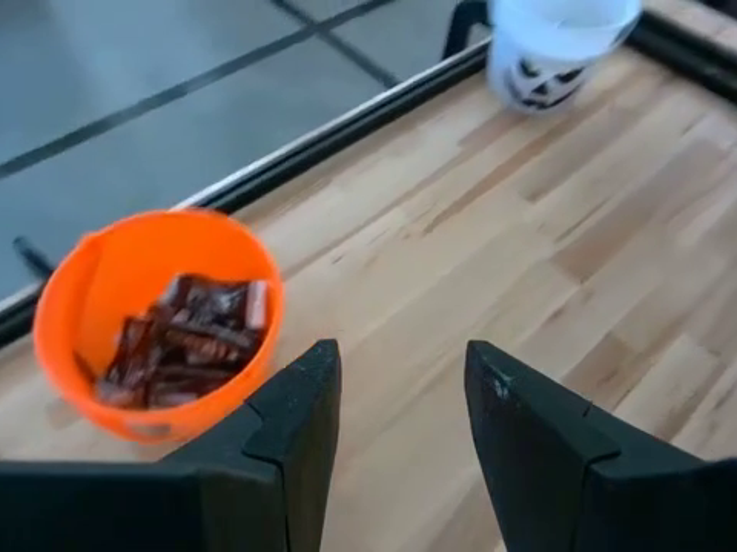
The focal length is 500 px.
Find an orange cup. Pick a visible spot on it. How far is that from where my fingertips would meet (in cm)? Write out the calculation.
Where the fingertips would meet: at (408, 366), depth: about 11.0 cm
Orange cup: at (155, 246), depth: about 35.5 cm
Ahead = object depth - fingertip depth = 35.5 - 11.0 = 24.5 cm
Right of the fingertips: about -15.8 cm
Down from the fingertips: about -4.3 cm
Total distance = sqrt(ahead^2 + right^2 + down^2) = sqrt(24.5^2 + (-15.8)^2 + (-4.3)^2) = 29.5 cm
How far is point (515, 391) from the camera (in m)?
0.080
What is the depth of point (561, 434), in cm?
6.6
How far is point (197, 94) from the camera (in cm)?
191.7
